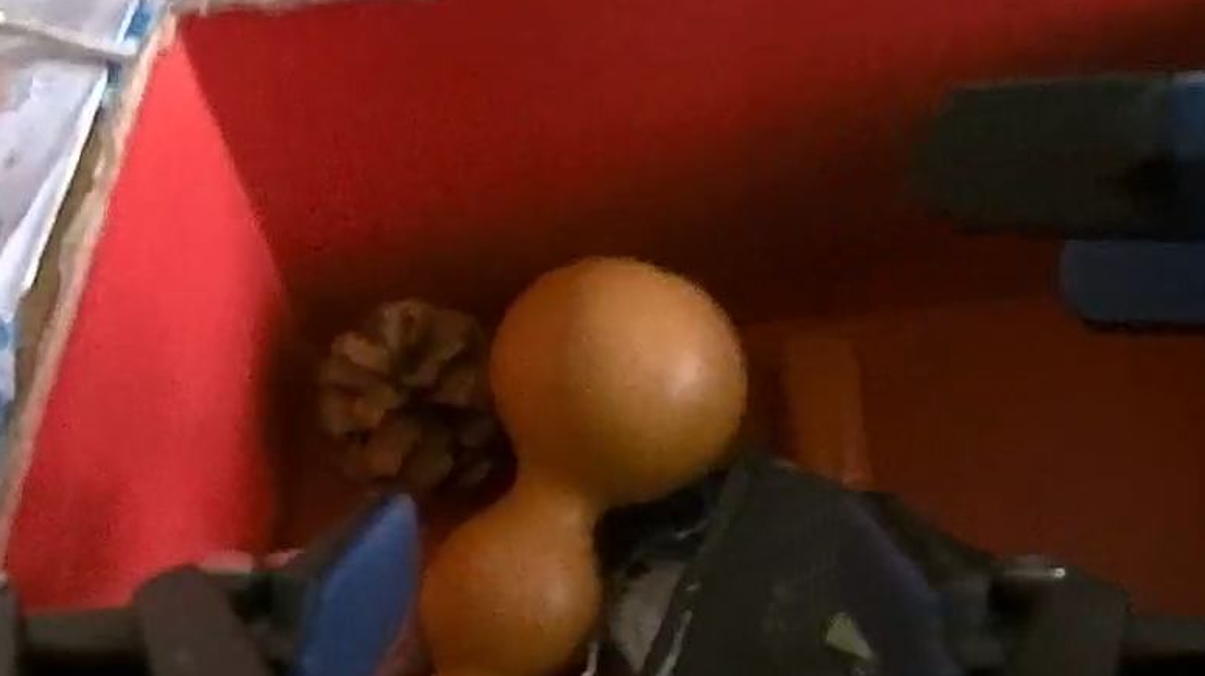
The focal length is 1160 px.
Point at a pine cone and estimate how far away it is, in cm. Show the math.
Pixel: (401, 387)
Opposite edges: (390, 302), (422, 492)
Size in the image = sqrt((422 - 390)^2 + (492 - 302)^2) = 193 px
Actual size ≈ 4.7 cm
Depth = focal length * actual size / size in the image = 1160 * 4.7 / 193 = 28.2 cm
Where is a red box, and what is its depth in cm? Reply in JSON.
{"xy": [712, 114], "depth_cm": 26.4}
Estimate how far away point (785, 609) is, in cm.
23.0
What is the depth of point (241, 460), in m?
0.25
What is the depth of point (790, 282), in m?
0.31
